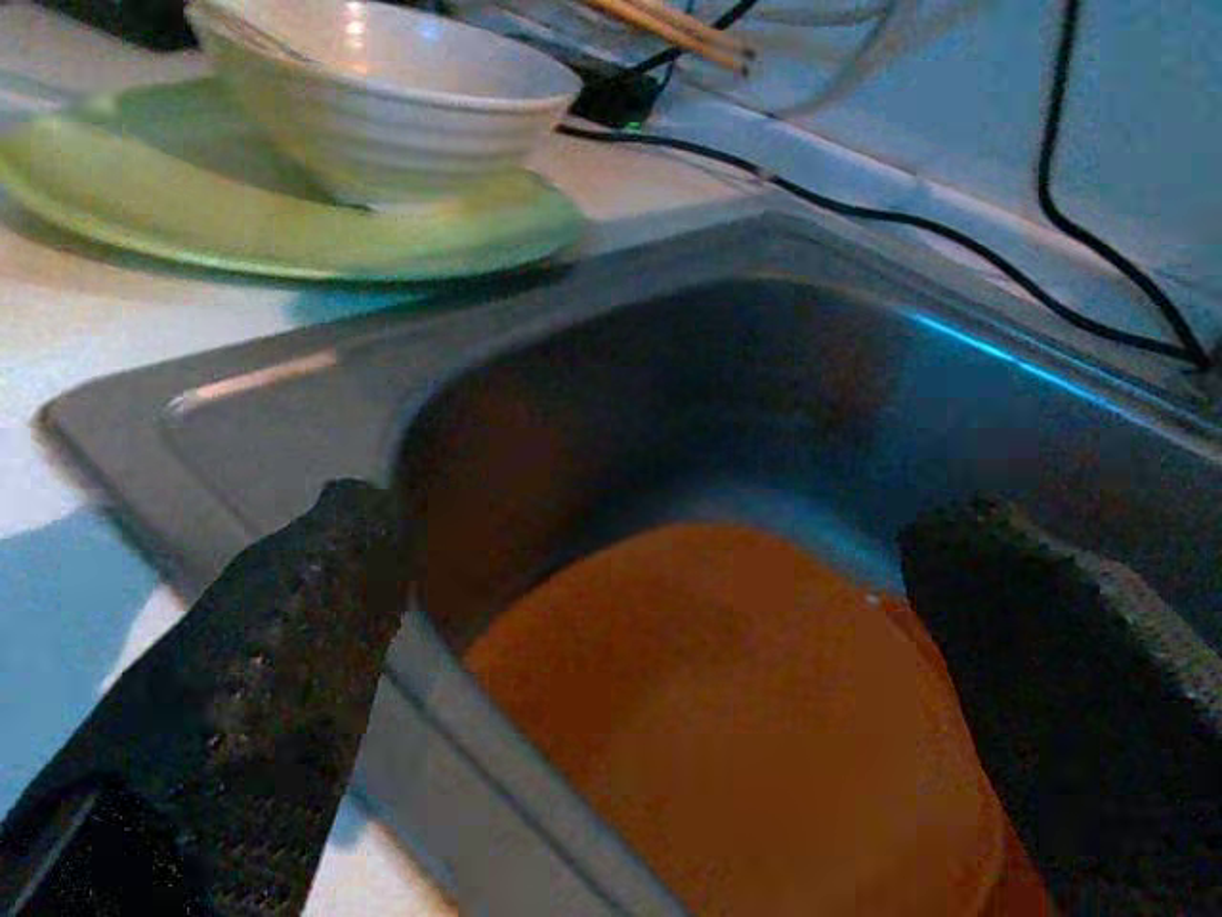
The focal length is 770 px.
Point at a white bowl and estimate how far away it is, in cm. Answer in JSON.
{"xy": [409, 106], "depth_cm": 26.3}
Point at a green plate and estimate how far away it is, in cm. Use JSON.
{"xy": [159, 170], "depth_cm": 31.5}
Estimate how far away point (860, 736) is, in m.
0.296
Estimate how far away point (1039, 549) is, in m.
0.079
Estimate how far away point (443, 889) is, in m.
0.129
